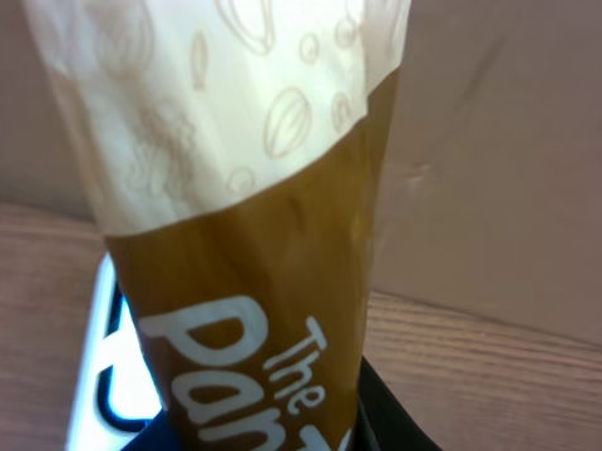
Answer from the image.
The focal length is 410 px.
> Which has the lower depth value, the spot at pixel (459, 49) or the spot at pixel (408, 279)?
the spot at pixel (459, 49)
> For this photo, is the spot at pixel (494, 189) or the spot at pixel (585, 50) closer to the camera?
the spot at pixel (585, 50)
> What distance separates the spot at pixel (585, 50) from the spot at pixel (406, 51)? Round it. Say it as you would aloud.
three inches
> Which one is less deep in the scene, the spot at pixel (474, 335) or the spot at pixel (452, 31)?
the spot at pixel (452, 31)
